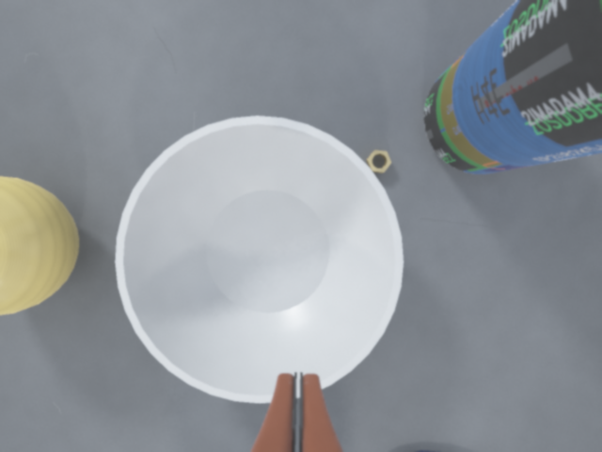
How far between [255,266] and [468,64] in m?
0.120

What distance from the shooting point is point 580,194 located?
18.7 centimetres

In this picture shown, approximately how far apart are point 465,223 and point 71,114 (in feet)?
0.639

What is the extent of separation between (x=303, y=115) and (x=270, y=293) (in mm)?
86

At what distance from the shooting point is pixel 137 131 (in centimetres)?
18.8

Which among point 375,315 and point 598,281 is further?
point 598,281

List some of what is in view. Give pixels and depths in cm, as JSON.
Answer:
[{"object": "bowl", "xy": [259, 257], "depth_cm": 18.6}, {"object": "nut", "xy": [384, 156], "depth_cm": 18.4}, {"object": "can", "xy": [522, 90], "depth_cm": 10.3}]

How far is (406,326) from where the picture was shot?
7.51 inches

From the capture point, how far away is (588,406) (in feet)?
0.628

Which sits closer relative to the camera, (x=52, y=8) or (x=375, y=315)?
(x=375, y=315)

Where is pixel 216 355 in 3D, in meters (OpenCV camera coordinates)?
(-0.036, 0.055, 0.169)

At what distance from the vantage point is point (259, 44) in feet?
0.609

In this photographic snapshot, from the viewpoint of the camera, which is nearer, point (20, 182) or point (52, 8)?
point (20, 182)

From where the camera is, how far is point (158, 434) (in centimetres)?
19.5

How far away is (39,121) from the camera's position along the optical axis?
0.189 metres

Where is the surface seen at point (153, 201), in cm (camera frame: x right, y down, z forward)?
(-6.0, -1.0, 16.0)

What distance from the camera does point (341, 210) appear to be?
0.176m

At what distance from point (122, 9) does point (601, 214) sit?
245mm
